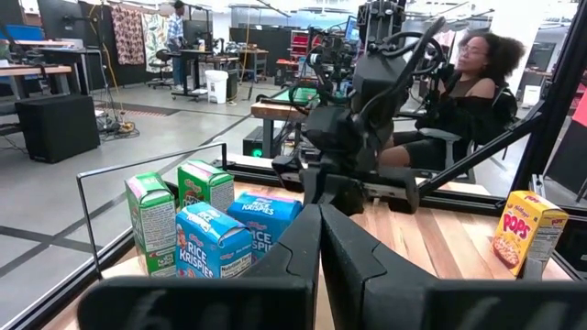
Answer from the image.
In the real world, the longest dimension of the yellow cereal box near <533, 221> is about 12.7cm.
